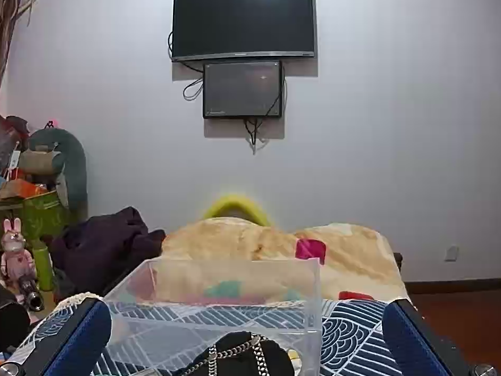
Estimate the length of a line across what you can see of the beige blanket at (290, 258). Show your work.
True size ≈ 67.5 cm
Edges: (162, 252), (396, 264)
Size in the image = √((396 − 162)² + (264 − 252)²) = 234 px
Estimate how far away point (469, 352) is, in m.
1.156
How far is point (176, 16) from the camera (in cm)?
145.9
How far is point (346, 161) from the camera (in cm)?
160.0
